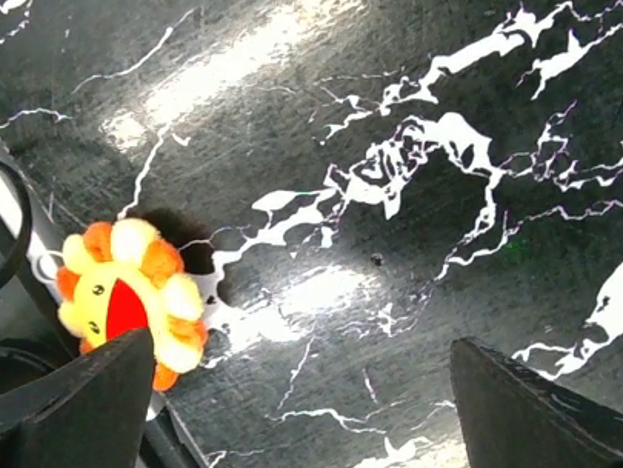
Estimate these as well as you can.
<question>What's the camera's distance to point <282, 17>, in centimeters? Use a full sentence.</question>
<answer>From the look of it, point <282, 17> is 20.4 cm from the camera.</answer>
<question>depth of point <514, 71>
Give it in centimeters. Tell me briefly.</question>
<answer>Point <514, 71> is at a depth of 19.8 cm.</answer>
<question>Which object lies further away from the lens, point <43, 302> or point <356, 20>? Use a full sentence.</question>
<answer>Between point <356, 20> and point <43, 302>, the one that lies farther from the camera is point <43, 302>.</answer>
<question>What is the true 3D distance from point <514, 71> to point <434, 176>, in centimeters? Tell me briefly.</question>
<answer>Point <514, 71> and point <434, 176> sit about 4.2 cm from each other.</answer>
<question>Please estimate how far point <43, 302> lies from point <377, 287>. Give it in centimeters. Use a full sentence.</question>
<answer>In the real scene, point <43, 302> and point <377, 287> are separated by 13.3 cm, point to point.</answer>
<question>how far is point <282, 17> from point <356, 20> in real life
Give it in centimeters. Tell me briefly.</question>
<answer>Point <356, 20> and point <282, 17> sit about 2.5 cm from each other.</answer>
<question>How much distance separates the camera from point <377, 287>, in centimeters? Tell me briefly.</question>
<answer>The camera depth at point <377, 287> is 22.2 cm.</answer>
